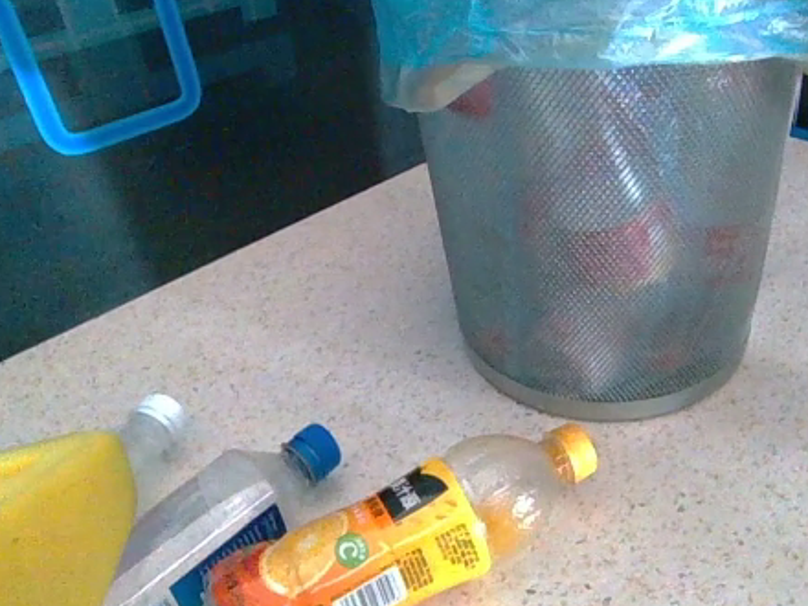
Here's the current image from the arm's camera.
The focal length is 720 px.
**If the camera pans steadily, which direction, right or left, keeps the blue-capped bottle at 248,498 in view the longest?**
Left.

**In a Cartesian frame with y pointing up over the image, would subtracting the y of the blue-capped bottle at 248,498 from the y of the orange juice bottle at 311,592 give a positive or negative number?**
Negative.

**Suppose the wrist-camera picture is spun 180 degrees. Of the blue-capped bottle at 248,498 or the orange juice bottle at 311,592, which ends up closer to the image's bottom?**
The blue-capped bottle.

